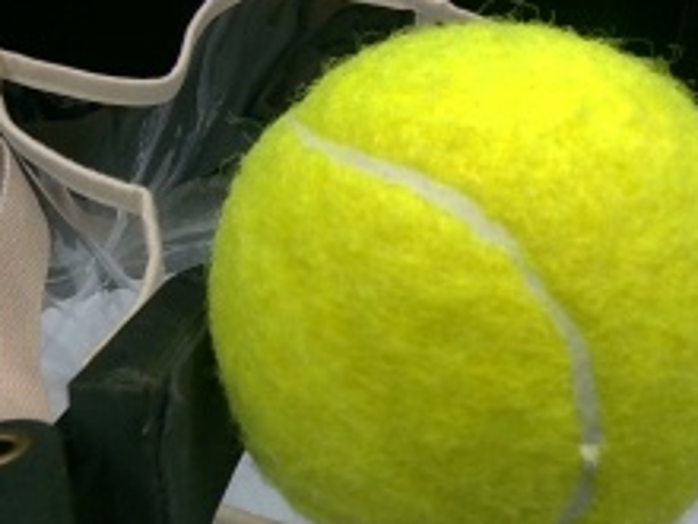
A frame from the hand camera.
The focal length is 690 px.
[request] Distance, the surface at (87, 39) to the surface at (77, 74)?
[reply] 865 mm
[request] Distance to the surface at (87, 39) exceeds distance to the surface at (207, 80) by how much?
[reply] 719 mm
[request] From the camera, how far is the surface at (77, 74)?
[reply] 259 mm
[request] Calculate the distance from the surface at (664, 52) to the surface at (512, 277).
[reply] 1424 mm
